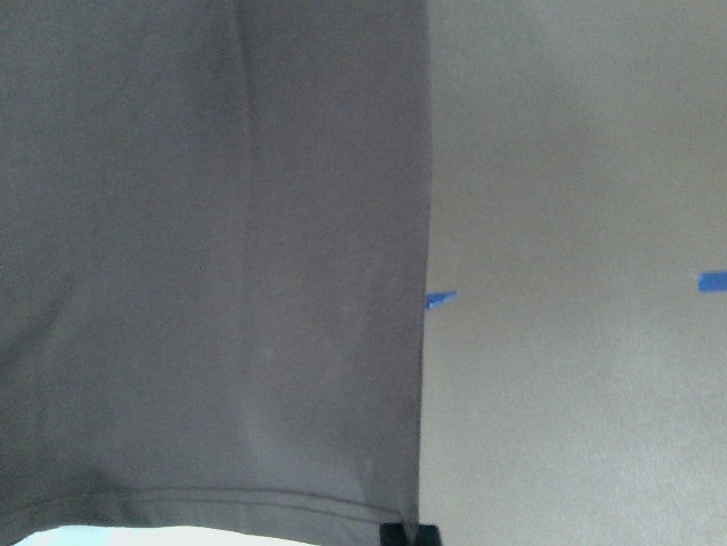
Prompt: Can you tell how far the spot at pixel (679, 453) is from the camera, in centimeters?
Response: 28.2

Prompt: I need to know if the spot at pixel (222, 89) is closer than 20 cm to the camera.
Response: no

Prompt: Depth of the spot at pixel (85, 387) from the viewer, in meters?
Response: 0.276

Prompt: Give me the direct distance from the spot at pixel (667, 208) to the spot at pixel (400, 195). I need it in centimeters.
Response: 13.5

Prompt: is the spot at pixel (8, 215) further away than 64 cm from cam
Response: no

